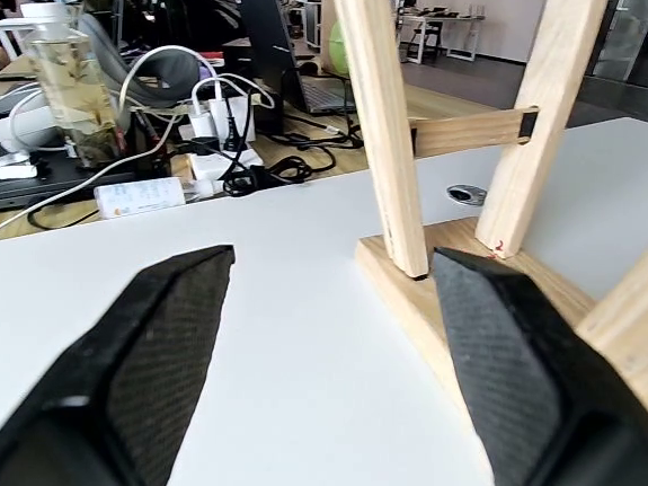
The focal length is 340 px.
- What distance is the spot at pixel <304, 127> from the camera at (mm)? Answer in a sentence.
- Looking through the camera, the spot at pixel <304, 127> is about 733 mm away.
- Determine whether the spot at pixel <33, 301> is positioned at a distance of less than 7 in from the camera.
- No.
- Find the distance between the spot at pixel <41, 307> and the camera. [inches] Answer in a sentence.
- The camera sees the spot at pixel <41, 307> at a depth of 11.5 in.
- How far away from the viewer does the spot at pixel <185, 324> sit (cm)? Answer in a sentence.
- The z-distance from the camera to the spot at pixel <185, 324> is 7.2 cm.
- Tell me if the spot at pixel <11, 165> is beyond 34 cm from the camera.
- Yes.
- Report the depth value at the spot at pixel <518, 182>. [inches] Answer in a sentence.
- The spot at pixel <518, 182> lies at roughly 11.4 in from the camera.
